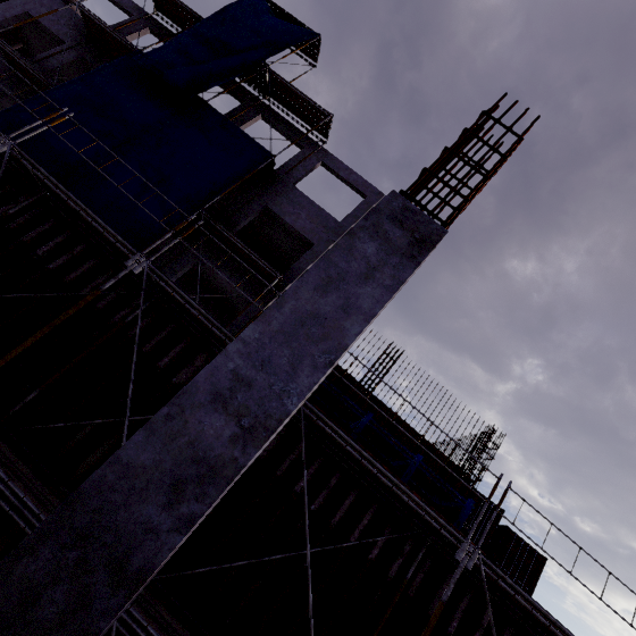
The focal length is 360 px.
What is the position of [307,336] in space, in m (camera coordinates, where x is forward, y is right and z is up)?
(2.50, -0.08, -0.13)

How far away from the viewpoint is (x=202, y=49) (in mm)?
16772

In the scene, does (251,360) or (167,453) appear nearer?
(167,453)

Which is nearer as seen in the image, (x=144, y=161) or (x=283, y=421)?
(x=283, y=421)

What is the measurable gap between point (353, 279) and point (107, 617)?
2409 millimetres

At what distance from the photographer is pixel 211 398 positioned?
2222mm

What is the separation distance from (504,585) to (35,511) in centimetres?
749

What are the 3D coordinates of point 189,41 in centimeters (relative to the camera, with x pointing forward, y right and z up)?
(1674, -576, 1228)

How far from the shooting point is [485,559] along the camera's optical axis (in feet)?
19.7

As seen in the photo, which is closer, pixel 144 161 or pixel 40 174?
pixel 40 174

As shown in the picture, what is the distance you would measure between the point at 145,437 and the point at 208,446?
1.17ft

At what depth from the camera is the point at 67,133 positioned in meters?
14.0

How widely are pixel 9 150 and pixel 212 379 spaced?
28.5 feet

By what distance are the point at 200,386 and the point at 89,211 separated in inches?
273

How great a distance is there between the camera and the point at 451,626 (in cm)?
689

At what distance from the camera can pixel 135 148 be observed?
563 inches

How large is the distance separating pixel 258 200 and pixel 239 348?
50.1 feet

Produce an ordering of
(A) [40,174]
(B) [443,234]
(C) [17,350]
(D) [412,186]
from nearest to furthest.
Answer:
(B) [443,234]
(D) [412,186]
(C) [17,350]
(A) [40,174]

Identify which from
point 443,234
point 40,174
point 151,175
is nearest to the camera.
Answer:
point 443,234

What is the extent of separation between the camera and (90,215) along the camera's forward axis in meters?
7.72

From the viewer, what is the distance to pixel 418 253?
2.95 m

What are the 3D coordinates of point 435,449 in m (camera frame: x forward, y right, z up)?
(13.29, 4.35, -4.89)

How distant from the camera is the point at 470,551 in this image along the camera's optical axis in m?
6.02
